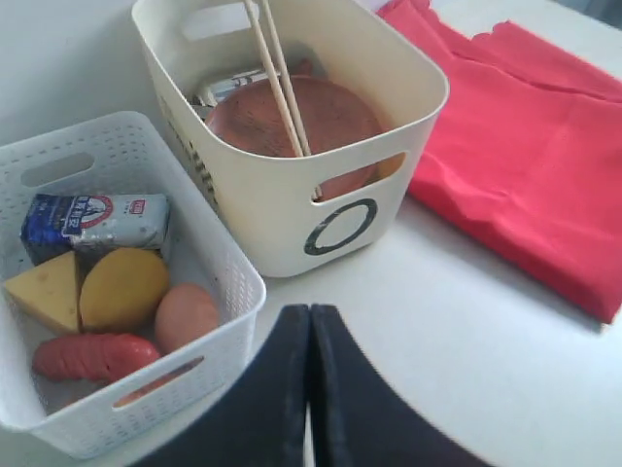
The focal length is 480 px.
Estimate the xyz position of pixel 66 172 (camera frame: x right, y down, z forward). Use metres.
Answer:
(-0.196, -0.032, 0.390)

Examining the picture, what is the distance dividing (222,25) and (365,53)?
150mm

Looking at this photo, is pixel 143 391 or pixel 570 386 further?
pixel 570 386

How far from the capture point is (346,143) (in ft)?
1.261

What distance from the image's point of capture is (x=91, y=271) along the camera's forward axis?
33.0 cm

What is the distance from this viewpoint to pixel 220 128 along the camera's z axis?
0.383 m

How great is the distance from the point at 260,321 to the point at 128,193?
166 millimetres

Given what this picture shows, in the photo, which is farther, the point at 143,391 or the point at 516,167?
the point at 516,167

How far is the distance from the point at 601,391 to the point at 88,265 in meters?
0.387

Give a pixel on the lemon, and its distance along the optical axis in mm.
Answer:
(121, 286), 324 mm

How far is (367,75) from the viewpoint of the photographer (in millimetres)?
408

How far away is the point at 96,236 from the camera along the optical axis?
0.347m

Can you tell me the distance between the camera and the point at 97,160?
38.6cm

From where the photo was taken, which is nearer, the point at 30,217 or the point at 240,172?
the point at 240,172

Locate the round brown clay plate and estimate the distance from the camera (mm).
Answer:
[326, 111], 404 mm

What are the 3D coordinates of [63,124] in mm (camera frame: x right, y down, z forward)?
(-214, -77, 422)

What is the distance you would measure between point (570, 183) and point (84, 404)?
1.461ft

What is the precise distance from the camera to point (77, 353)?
0.966 ft

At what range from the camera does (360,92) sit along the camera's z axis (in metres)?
0.421
